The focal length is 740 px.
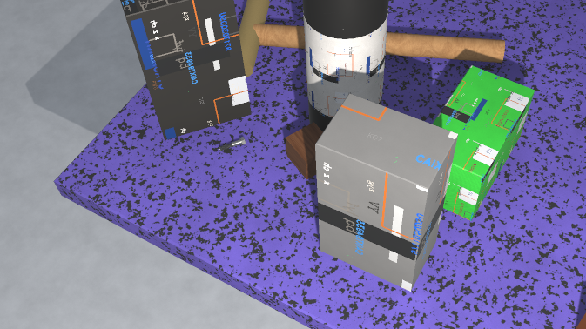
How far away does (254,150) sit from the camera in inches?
30.02

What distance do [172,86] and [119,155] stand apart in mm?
103

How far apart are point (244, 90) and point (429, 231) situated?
25.4 centimetres

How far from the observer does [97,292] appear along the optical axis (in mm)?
1520

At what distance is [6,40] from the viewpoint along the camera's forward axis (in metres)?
1.98

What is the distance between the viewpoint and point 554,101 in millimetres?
780

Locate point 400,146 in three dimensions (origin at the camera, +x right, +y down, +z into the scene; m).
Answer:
(0.081, -0.013, 0.550)

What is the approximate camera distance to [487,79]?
707mm

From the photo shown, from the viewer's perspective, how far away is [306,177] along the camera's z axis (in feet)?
2.41

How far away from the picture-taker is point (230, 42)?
701mm

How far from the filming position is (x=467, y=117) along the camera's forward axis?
2.233 ft

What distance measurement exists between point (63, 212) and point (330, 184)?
1187 millimetres

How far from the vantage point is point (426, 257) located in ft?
2.17

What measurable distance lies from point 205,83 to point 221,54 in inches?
1.49

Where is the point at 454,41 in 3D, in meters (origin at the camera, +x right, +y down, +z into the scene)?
(0.177, -0.135, 0.805)

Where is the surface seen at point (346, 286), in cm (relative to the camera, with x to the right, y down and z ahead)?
(4.8, 11.1, 66.4)
